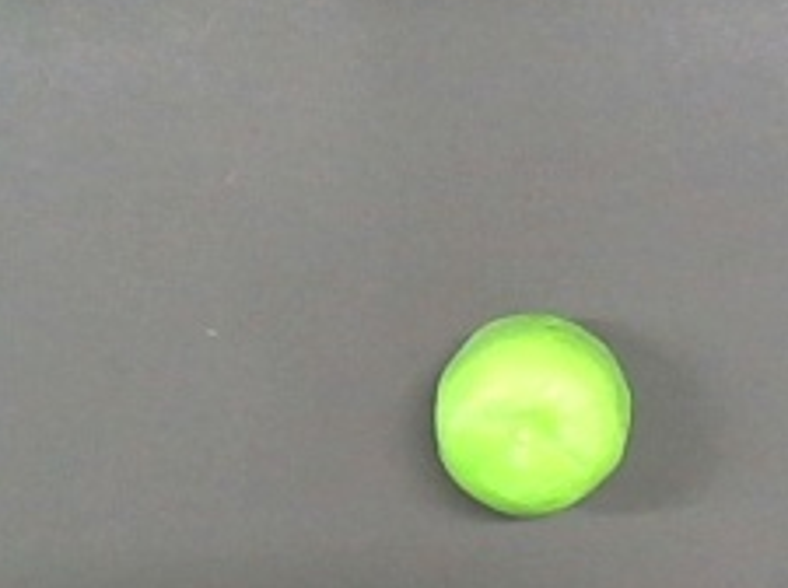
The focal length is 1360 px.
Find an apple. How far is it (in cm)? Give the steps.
Pixel: (534, 421)
Edge pixels: (532, 313), (532, 516)
Apparent span = 516 - 313 = 203 px
Real span: about 7.8 cm
Depth = focal length * real span / apparent span = 1360 * 7.8 / 203 = 52.3 cm
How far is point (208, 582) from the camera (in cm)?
59.2
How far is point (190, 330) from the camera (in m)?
0.569
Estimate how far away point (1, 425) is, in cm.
58.1
